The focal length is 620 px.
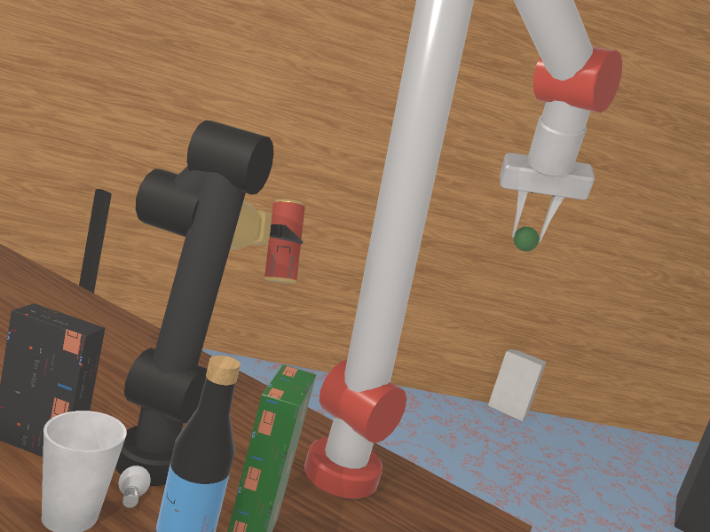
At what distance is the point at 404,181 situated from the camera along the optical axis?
2.420 feet

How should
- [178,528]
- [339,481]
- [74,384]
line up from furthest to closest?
[339,481] > [74,384] > [178,528]

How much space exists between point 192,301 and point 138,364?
0.106 meters

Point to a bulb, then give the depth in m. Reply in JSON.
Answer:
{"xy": [133, 484], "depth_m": 0.713}

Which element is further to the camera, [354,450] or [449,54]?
[354,450]

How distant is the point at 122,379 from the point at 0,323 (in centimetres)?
26.6

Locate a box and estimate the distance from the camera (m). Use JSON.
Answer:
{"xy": [45, 372], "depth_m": 0.738}

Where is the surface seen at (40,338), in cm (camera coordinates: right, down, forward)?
(-37.0, 8.5, 73.2)

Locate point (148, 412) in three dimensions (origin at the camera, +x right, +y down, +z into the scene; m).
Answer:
(-0.252, 0.179, 0.759)

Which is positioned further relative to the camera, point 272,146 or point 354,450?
point 354,450

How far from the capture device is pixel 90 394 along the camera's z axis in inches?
30.23

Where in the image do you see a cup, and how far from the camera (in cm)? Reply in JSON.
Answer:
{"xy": [78, 470], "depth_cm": 62.4}

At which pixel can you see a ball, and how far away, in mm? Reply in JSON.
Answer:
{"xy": [525, 238], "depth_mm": 1047}

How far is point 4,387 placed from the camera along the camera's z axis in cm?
75.4

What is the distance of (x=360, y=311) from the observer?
807 millimetres

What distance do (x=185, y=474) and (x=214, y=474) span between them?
0.028 m

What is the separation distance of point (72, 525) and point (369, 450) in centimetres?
38.1

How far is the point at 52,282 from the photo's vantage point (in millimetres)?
1321

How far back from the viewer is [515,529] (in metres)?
0.878

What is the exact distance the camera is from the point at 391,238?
0.760 metres

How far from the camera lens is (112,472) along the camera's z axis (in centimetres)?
66.1
